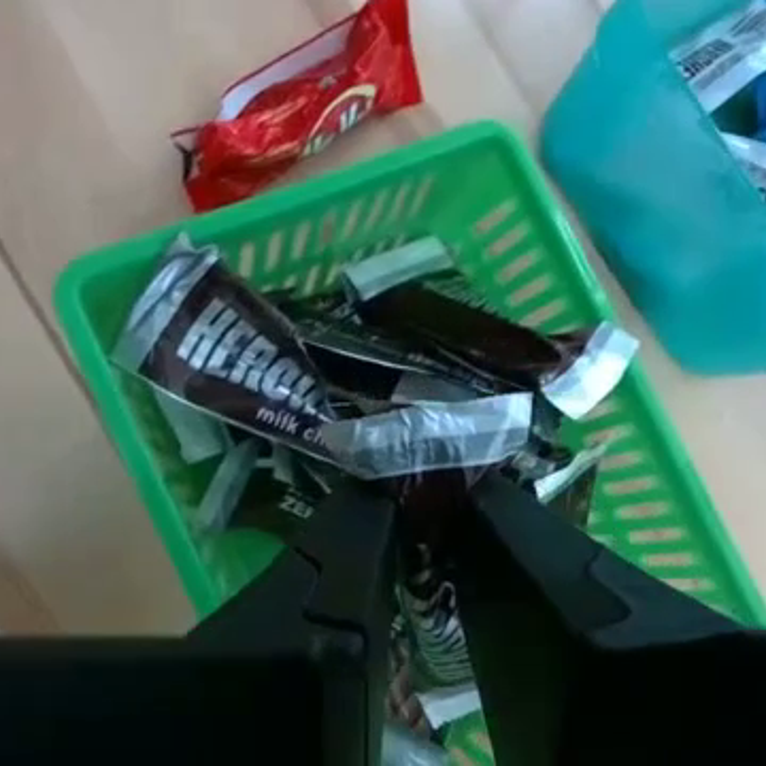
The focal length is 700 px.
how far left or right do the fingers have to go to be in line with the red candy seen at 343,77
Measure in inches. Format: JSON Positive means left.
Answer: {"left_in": 0.8}
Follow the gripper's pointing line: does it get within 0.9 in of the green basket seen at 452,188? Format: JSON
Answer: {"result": false}
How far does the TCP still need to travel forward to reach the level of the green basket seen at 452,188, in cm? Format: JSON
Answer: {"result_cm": 8.8}
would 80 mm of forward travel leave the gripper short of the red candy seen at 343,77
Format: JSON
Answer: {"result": true}
